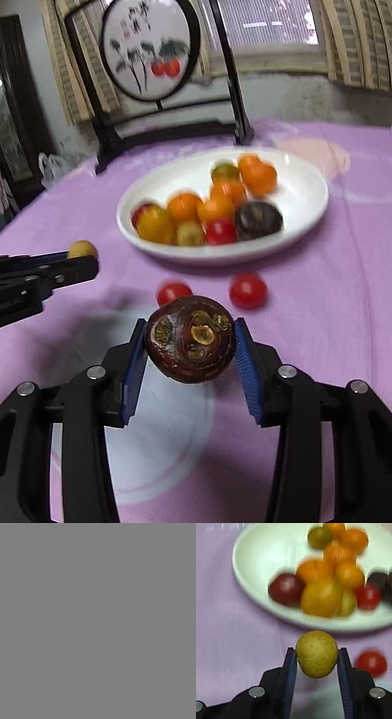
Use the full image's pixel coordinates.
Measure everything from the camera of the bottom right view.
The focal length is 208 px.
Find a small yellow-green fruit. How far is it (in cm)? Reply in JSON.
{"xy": [316, 653], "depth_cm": 11.1}
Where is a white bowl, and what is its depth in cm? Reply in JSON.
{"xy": [262, 548], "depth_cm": 28.4}
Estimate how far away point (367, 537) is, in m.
0.296
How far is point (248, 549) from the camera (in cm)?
26.4
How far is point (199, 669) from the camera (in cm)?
16.5
